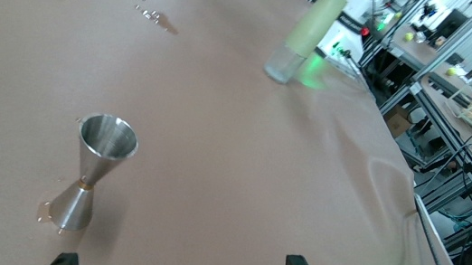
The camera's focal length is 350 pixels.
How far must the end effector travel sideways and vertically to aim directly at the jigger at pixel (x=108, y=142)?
left 7.2 centimeters, then up 3.9 centimeters
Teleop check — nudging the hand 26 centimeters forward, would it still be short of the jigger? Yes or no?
no
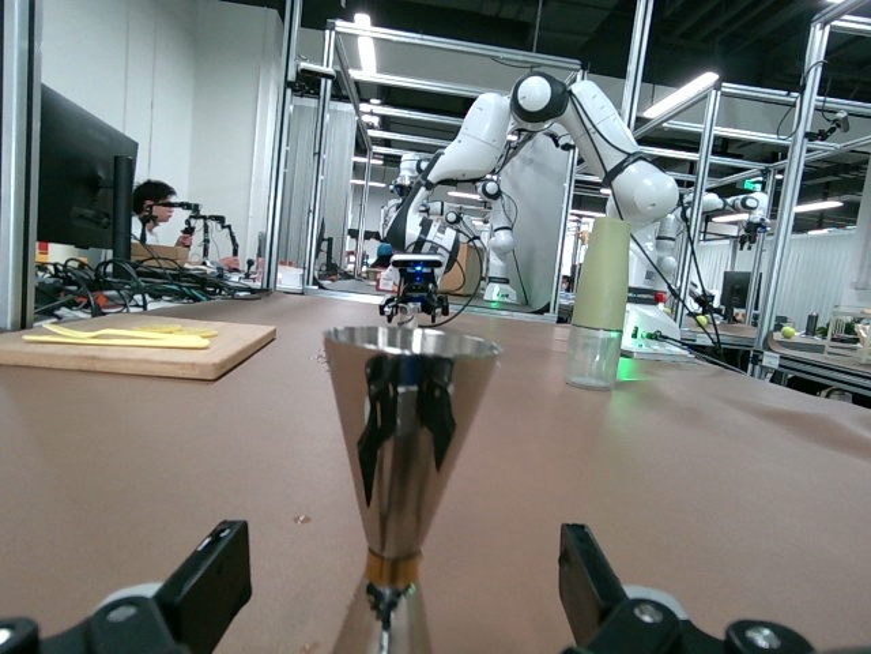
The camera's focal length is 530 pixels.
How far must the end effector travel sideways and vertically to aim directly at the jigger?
right 0.3 centimeters, then up 5.3 centimeters
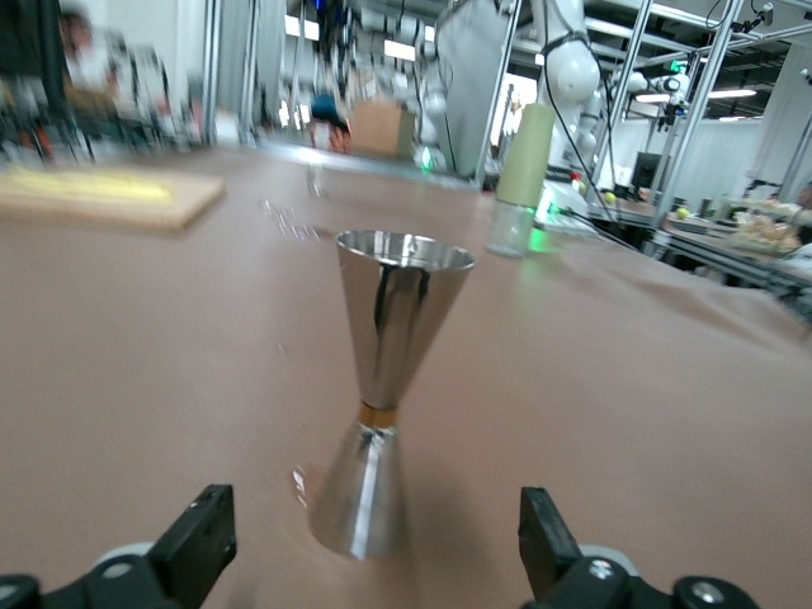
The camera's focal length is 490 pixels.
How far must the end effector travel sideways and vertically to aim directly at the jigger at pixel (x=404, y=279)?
right 0.8 centimeters, then up 7.2 centimeters
